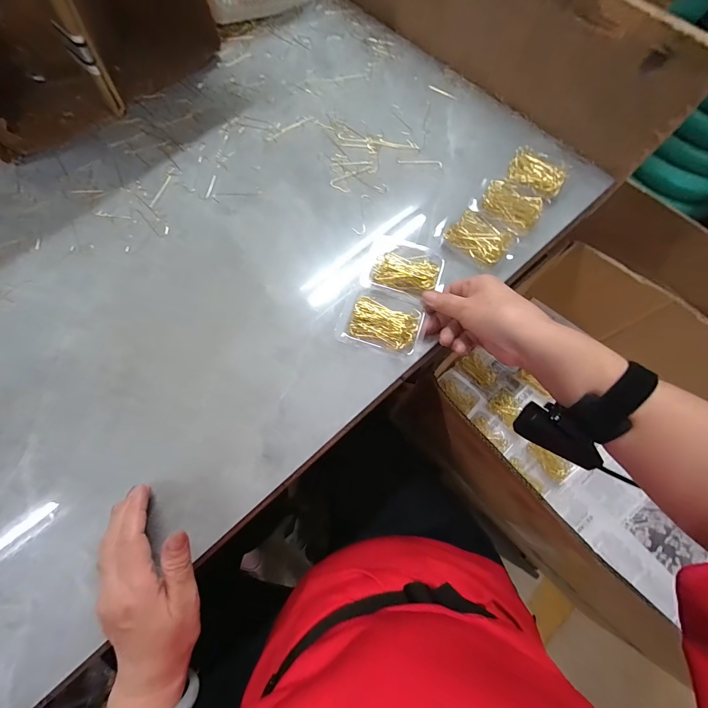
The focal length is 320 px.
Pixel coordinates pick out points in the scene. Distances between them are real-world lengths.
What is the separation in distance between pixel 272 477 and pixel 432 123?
528mm

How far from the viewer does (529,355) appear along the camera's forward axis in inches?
10.57

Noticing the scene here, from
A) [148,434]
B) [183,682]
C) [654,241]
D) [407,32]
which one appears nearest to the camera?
[183,682]

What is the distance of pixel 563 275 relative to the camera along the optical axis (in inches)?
21.28

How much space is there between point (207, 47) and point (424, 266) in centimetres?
51.6

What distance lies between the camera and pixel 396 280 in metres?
0.365

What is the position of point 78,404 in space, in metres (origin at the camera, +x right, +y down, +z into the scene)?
(-0.292, 0.054, 0.339)

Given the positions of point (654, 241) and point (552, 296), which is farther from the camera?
point (654, 241)

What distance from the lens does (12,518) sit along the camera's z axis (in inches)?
12.04

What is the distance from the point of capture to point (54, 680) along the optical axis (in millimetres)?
265

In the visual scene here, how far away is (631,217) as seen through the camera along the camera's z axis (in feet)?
2.886

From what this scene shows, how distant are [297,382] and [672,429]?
0.306 metres

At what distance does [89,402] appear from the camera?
13.43 inches

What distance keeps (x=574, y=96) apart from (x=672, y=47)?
10.3 centimetres

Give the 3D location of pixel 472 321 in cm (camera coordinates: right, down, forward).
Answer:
(11.0, -3.0, 29.8)

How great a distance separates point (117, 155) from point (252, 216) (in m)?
0.237

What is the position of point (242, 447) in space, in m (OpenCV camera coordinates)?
(-0.113, 0.095, 0.325)

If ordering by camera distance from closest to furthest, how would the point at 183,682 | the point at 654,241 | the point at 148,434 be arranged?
the point at 183,682 < the point at 148,434 < the point at 654,241

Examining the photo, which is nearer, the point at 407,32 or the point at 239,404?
the point at 239,404

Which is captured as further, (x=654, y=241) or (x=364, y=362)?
(x=654, y=241)

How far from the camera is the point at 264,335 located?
36.5 centimetres

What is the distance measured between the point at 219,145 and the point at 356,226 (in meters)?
0.244

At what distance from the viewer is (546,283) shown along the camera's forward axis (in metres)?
0.574
